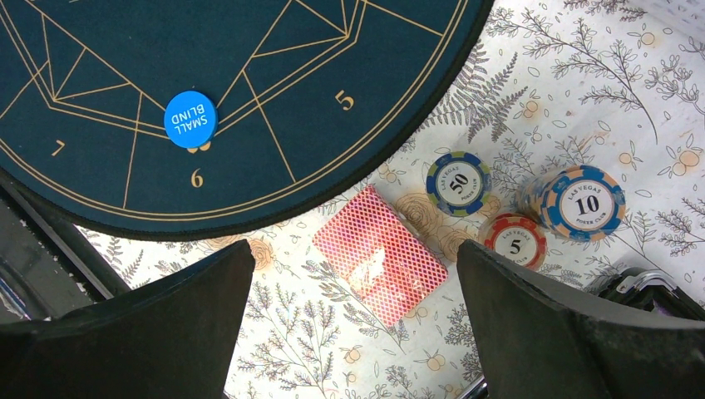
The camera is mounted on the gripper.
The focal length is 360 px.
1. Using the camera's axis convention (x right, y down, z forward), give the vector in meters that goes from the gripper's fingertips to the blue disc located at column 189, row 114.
[-0.145, -0.097, 0.166]
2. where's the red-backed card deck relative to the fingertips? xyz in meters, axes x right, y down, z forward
[0.029, 0.034, 0.127]
